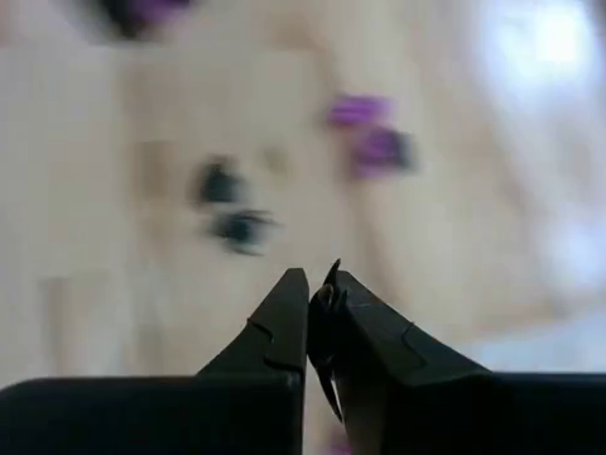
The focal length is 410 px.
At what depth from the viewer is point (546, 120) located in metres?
0.271

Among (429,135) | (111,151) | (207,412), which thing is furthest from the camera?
(429,135)

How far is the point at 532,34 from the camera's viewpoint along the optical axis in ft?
0.934

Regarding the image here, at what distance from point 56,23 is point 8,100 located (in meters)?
0.051

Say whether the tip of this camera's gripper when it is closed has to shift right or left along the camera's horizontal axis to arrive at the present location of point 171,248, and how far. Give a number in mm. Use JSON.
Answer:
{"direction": "left", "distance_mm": 74}

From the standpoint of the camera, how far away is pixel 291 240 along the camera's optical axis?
220 mm

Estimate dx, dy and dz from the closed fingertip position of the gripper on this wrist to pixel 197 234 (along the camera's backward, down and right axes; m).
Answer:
(-0.101, -0.014, -0.061)

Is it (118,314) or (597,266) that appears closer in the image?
(118,314)

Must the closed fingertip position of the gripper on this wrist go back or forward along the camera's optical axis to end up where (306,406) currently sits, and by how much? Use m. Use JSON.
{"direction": "forward", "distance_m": 0.094}

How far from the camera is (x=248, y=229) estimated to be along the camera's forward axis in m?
0.215

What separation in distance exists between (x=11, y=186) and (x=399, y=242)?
203mm

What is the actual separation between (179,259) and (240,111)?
0.291 feet

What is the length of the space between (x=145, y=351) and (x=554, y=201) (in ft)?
0.826

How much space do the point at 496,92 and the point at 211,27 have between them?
183 mm

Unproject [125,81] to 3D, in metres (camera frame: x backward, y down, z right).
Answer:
(-0.220, -0.080, -0.097)

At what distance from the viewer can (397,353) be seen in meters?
0.066

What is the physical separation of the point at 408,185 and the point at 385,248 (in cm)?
4.1

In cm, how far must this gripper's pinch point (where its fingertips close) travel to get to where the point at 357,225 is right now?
12.4

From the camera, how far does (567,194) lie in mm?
262

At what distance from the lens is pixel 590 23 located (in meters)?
0.298

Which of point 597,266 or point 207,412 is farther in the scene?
point 597,266

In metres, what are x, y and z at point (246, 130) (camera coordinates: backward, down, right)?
(-0.228, -0.054, -0.031)

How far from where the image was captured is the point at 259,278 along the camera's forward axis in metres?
0.212

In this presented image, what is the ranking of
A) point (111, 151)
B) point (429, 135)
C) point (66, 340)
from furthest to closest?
point (429, 135) > point (111, 151) > point (66, 340)

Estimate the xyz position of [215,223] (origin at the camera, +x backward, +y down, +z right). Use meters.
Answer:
(-0.212, -0.002, -0.046)

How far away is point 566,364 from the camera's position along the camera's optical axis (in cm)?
23.6
